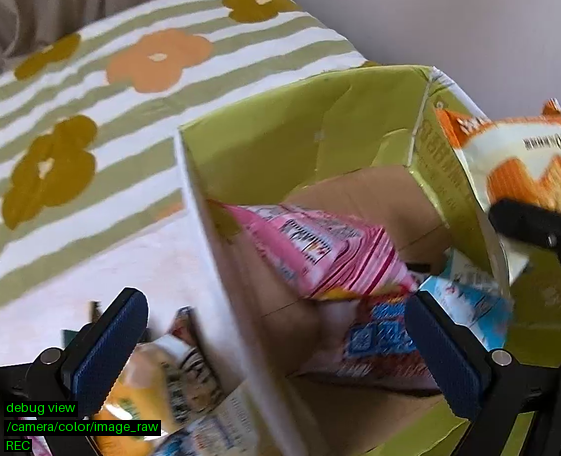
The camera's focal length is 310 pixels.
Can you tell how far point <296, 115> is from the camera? It's roughly 240 millimeters from the lens.
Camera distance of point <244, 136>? I'd say 224 millimeters.
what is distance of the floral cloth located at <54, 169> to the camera 531 millimeters from the camera.
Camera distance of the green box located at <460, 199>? It's about 281 millimeters away.
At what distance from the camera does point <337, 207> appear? Estimated at 310 millimeters.
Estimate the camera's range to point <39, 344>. About 231 millimeters.
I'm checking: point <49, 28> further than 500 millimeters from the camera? Yes
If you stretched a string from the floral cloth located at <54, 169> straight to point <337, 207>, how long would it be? It comes to 611 millimeters.
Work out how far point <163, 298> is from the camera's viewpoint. Close to 272 millimeters.
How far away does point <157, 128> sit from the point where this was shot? The depth is 601 millimeters.
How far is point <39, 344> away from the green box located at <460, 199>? Just about 473 millimeters.
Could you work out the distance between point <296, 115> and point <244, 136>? Around 50 millimeters, point to point.
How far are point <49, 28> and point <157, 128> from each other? About 800 millimeters.
